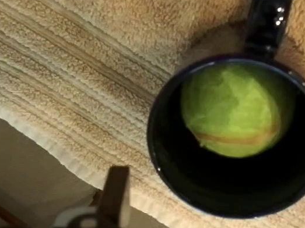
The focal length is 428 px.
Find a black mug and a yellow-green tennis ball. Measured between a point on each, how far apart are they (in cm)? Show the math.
Black mug: pixel (246, 191), depth: about 21.6 cm
Yellow-green tennis ball: pixel (232, 112), depth: about 20.7 cm
Gap in the image plane: about 4.1 cm
Depth gap = 21.6 - 20.7 = 0.9 cm
Straight-line distance = sqrt(gap in the image plane^2 + depth gap^2) = sqrt(4.1^2 + 0.9^2) = 4.2 cm
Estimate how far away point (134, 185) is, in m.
0.328
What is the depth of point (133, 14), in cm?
27.2
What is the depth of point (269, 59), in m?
0.178
